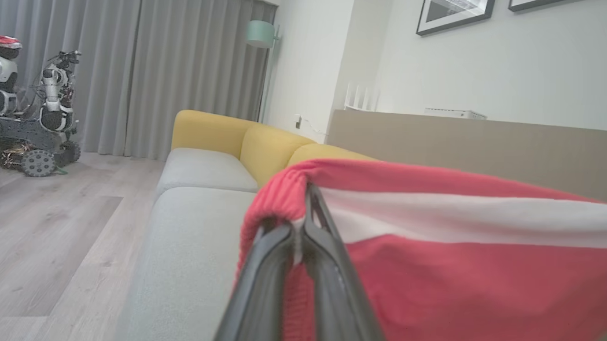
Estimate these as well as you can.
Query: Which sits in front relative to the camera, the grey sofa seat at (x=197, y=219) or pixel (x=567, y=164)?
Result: Pixel (x=567, y=164).
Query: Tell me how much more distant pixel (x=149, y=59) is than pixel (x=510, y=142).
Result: 2.161 meters.
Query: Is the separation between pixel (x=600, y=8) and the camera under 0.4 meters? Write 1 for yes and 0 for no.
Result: 0
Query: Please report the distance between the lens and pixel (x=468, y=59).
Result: 1.276 meters.
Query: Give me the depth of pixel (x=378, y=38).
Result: 1.810 meters.
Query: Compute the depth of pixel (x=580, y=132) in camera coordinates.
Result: 0.664 meters.
